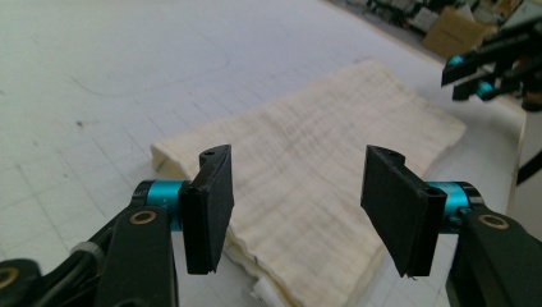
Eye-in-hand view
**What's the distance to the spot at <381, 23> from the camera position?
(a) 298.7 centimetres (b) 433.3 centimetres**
(a)

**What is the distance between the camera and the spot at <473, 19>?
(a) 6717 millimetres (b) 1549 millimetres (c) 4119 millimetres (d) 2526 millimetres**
(d)

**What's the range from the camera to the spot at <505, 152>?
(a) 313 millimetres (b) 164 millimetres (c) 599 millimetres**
(a)

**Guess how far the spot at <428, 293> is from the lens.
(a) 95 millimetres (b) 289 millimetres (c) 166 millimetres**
(c)

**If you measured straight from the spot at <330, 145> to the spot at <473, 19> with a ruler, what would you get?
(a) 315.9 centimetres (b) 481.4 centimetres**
(a)

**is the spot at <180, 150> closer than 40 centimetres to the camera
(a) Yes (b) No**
(a)

